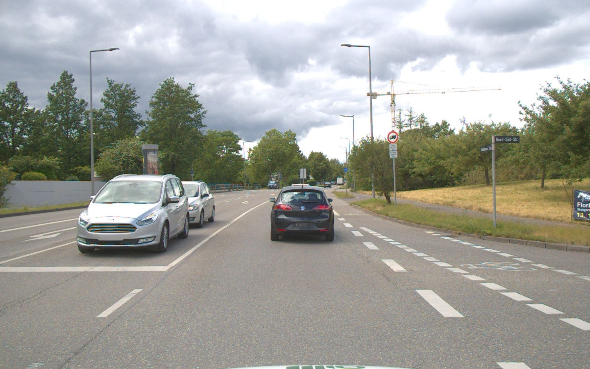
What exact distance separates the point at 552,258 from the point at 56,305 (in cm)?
950

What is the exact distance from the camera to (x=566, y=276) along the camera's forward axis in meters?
8.45

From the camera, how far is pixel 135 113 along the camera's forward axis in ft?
231

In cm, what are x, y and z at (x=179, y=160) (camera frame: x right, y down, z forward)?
(-1564, -265, 6461)

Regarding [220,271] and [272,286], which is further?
[220,271]

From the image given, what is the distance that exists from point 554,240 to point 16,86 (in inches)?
3079

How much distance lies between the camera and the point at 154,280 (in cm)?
780

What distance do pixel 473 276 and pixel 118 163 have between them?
46.6 meters

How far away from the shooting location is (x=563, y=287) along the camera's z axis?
751 cm

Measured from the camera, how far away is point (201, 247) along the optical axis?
39.0ft

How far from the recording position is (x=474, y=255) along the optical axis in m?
10.9

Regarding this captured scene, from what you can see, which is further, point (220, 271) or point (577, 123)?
point (577, 123)

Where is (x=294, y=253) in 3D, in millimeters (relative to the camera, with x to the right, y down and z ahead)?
(-114, 1522, 11045)

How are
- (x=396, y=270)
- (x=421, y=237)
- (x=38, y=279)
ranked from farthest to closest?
(x=421, y=237), (x=396, y=270), (x=38, y=279)

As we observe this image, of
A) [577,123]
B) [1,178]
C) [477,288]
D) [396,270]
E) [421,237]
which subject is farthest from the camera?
[1,178]

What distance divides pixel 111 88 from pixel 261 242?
210 feet

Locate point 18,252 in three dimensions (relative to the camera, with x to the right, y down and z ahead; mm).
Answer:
(-6221, 1490, 10978)

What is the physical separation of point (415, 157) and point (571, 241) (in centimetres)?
4112

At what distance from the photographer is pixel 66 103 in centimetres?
7143

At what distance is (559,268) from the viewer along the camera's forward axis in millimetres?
9341

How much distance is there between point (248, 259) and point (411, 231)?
7.65m

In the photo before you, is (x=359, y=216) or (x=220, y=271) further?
(x=359, y=216)

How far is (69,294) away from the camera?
22.6 ft
